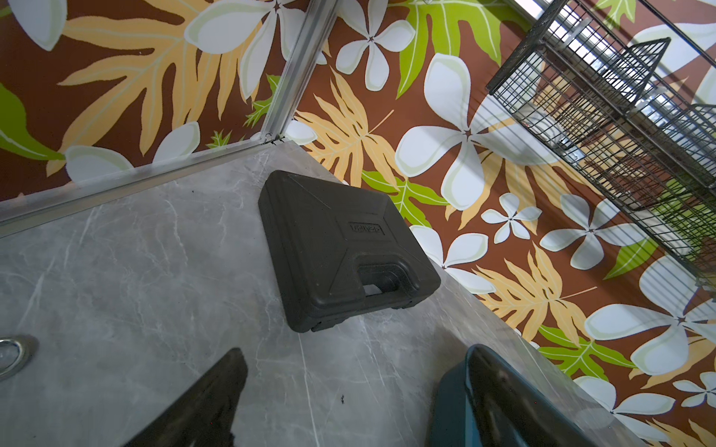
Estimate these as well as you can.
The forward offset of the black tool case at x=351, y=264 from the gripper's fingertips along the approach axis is 7 inches.
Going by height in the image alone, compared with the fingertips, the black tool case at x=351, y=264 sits higher.
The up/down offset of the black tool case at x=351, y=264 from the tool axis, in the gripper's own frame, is 3 inches down.
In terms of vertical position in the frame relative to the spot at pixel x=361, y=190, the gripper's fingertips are further down.
